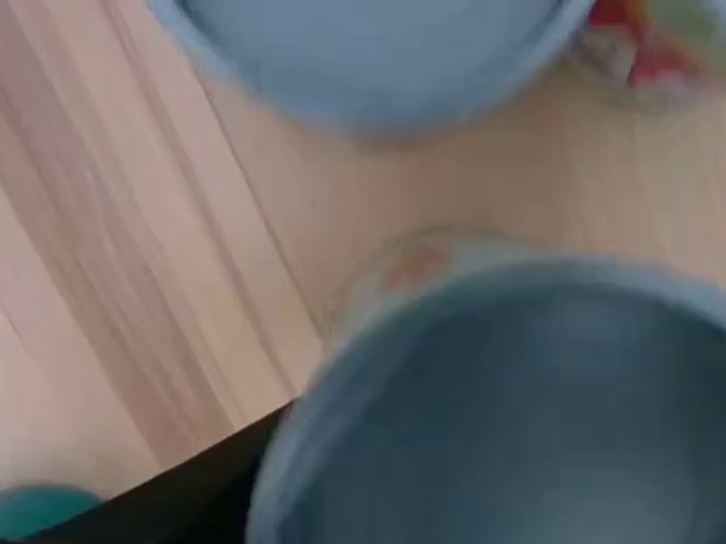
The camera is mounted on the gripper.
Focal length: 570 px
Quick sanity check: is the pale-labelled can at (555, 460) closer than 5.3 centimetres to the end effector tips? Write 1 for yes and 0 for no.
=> 1
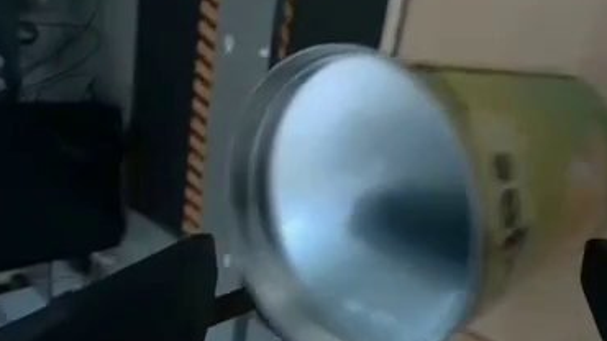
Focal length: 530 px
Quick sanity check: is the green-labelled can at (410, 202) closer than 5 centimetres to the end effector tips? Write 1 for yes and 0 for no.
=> 1
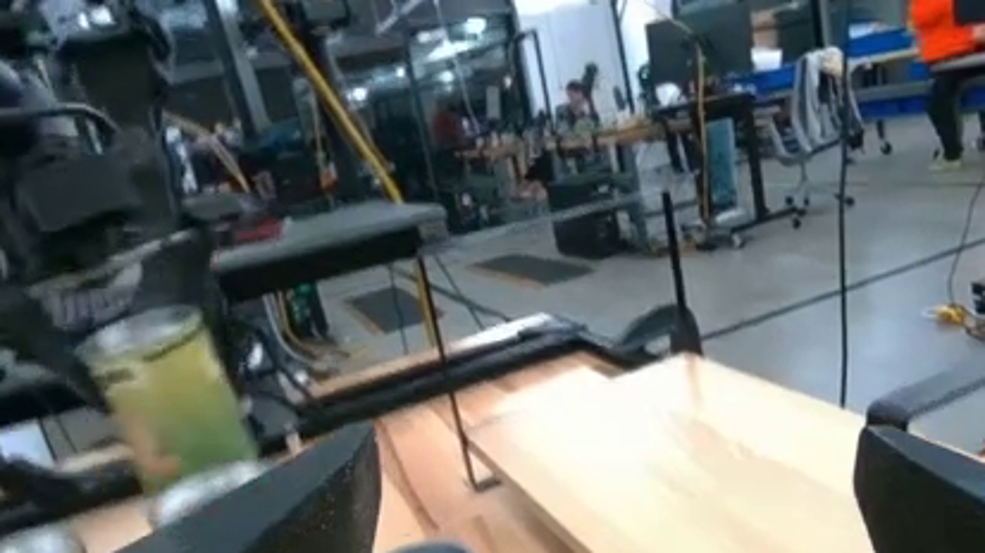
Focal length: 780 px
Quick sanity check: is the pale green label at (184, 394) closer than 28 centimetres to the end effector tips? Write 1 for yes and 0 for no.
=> 0
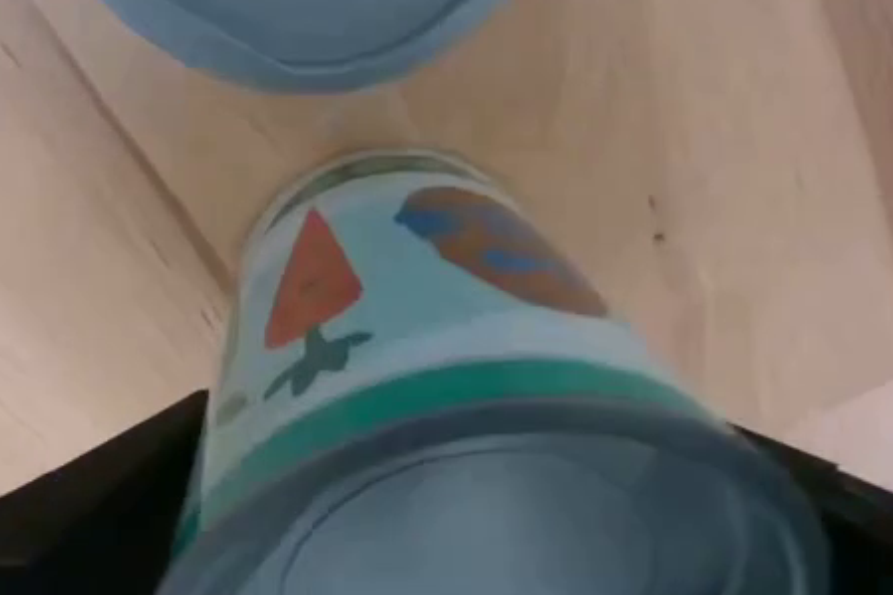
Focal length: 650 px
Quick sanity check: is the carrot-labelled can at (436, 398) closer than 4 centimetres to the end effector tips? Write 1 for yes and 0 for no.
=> 0
